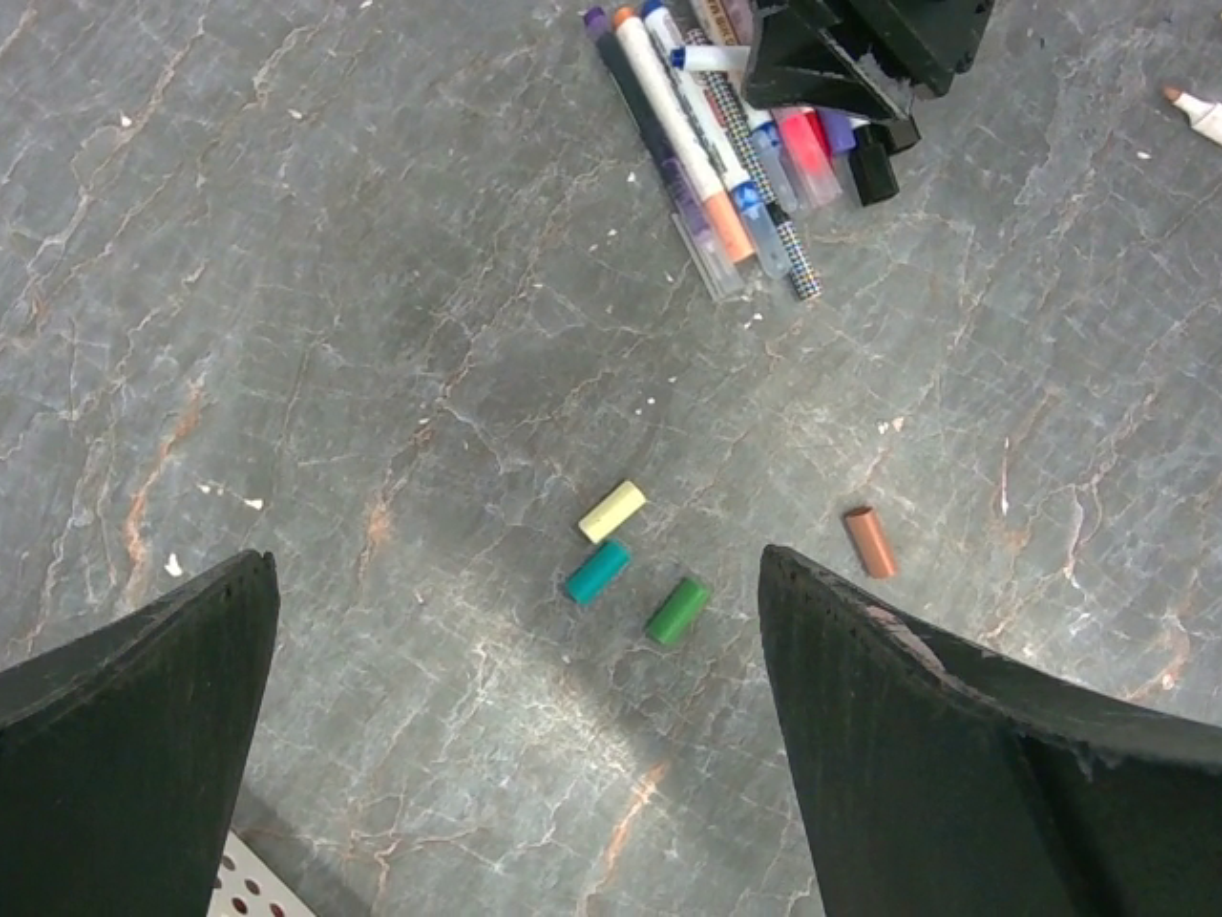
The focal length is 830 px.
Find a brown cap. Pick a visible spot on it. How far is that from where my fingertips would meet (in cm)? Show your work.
Where the fingertips would meet: at (513, 564), depth ≈ 14.9 cm
Brown cap: at (863, 524), depth ≈ 35.9 cm
Ahead = object depth - fingertip depth = 35.9 - 14.9 = 21.0 cm
Right of the fingertips ≈ 15.0 cm
Down from the fingertips ≈ 0.9 cm
Distance = √(ahead² + right² + down²) = √(21.0² + 15.0² + 0.9²) = 25.8 cm
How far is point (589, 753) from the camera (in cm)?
37.1
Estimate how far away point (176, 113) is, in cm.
37.6
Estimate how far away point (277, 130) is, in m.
0.375
